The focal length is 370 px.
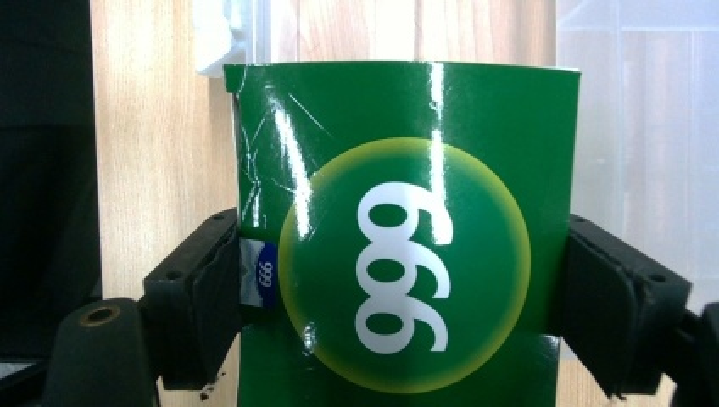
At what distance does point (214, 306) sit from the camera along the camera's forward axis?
0.072 m

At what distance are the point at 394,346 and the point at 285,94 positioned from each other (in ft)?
0.189

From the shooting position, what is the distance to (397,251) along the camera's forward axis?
7.6 centimetres

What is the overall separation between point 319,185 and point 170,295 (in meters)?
0.034

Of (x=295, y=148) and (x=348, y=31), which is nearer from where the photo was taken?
(x=295, y=148)

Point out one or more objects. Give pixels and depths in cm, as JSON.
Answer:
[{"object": "carton", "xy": [407, 246], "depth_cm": 7.6}]

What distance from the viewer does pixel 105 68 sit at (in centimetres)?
23.4

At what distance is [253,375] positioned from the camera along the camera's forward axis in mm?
85

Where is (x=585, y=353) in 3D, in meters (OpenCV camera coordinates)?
(0.047, 0.031, 0.076)

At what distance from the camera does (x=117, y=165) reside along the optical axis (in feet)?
0.771

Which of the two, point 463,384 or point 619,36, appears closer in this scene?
point 463,384

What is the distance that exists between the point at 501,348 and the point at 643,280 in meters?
0.031

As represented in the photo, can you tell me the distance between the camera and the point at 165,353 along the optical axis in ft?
0.216

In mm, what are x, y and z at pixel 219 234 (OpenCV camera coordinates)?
(-30, 7, 80)

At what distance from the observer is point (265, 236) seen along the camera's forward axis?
0.264ft

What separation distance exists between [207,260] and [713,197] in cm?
32.5

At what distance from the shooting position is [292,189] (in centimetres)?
7.7
